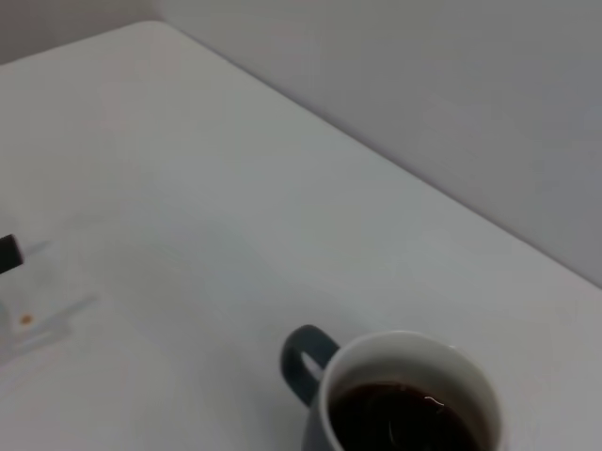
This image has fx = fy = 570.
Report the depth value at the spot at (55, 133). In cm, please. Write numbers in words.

fifty-one centimetres

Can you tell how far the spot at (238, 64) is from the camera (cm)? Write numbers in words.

sixty centimetres

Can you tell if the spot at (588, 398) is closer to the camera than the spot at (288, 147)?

yes

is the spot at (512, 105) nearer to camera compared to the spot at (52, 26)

yes

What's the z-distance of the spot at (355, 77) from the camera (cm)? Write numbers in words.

forty-seven centimetres

